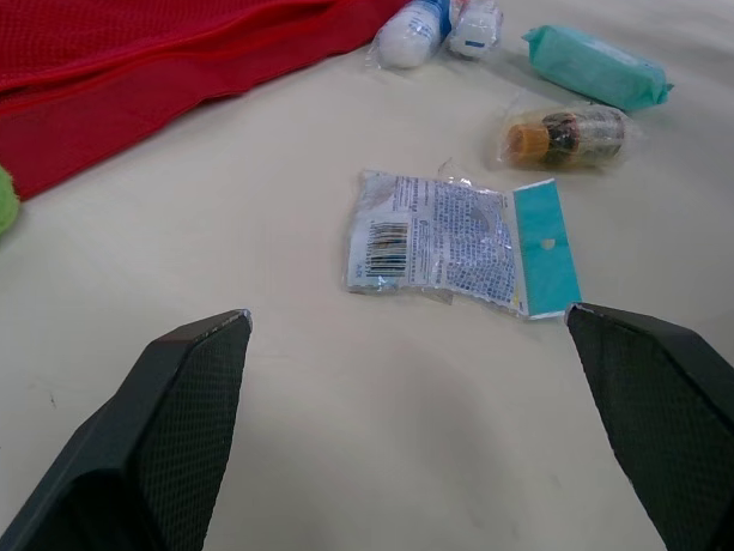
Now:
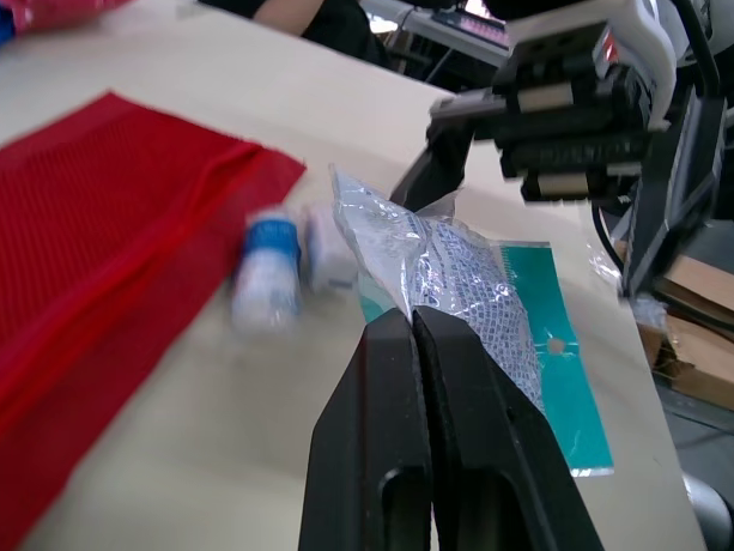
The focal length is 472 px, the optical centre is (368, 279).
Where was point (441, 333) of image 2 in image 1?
on the gripper
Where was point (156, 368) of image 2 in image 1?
[317, 56]
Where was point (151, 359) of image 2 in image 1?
[315, 50]
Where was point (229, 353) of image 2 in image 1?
[370, 64]
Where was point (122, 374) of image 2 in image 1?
[294, 49]
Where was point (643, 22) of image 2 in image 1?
out of view
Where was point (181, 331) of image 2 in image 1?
[340, 44]
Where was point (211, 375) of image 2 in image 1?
[353, 69]
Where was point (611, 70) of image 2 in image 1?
out of view
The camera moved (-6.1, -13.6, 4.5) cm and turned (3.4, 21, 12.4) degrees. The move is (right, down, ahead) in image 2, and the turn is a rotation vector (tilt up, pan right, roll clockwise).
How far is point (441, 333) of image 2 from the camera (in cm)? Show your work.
In image 1: it moves with the camera, so can't triangulate
Depth by eye ≈ 8.0 cm
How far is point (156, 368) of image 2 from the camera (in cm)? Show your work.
In image 1: (317, 56)
Lens distortion: small
Corrected for the turn = (317, 56) rotated by (-3.4, -21, -12.4) degrees = (79, 100)
Shift in y = 100 − 368 = -268 px
Pixels from centre = 100 − 279 = -179 px
Depth = (focal length × move down − pixels from centre × move ahead) / shift = (472 × (-13.6) − (-179) × 4.5) / (-268) = (-6419.2 − (-805.5)) / (-268) = -5613.7 / (-268) = 20.9 cm
